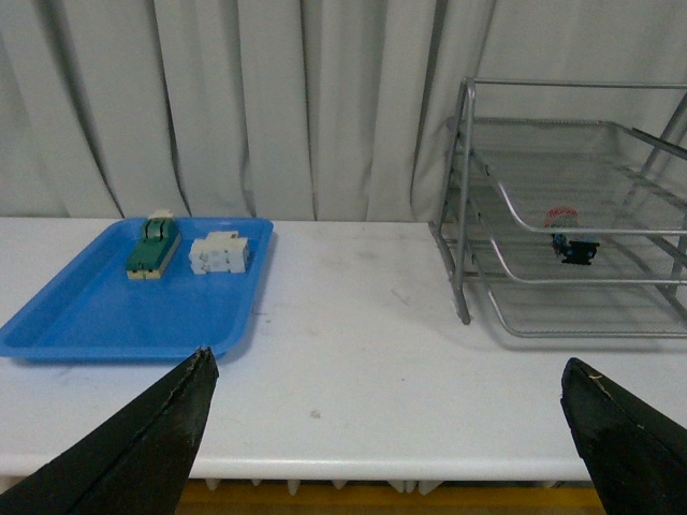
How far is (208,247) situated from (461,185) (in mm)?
356

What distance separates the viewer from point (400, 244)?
0.706 m

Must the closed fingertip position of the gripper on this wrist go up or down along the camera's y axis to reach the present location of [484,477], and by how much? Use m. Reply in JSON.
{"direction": "down", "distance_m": 0.159}

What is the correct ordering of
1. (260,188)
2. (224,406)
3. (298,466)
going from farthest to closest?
(260,188) → (224,406) → (298,466)

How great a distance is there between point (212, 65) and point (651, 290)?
2.275 ft

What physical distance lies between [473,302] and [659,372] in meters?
0.212

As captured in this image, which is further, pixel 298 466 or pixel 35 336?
pixel 35 336

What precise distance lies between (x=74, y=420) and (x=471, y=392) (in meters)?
0.385

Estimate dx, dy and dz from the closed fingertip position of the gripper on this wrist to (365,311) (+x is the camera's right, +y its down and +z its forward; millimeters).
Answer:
(20, 40, 448)

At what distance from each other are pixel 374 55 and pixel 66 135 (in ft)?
1.608

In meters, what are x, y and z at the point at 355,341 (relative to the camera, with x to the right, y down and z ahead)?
(0.015, 0.091, 0.500)

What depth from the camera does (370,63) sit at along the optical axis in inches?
24.35

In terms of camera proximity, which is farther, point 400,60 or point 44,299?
point 400,60

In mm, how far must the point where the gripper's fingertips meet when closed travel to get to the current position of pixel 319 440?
314

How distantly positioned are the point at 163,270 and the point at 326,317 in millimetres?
255

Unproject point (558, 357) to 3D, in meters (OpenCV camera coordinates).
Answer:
(0.241, 0.105, 0.476)

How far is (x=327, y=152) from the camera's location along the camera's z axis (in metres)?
0.683

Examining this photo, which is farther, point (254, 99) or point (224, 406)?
point (254, 99)

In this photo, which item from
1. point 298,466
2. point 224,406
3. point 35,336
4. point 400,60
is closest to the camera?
point 298,466

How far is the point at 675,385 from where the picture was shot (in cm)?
44.6

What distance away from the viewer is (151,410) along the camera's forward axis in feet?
0.249

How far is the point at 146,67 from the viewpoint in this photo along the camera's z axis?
0.617 m

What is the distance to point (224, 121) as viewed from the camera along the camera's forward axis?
2.151 feet

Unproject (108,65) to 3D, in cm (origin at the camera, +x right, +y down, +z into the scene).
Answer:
(-34.0, -28.7, 61.5)

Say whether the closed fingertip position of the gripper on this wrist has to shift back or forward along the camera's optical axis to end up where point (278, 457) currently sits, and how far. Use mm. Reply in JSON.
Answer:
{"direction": "forward", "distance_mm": 266}

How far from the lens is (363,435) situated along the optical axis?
38.9 cm

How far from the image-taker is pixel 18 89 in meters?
0.645
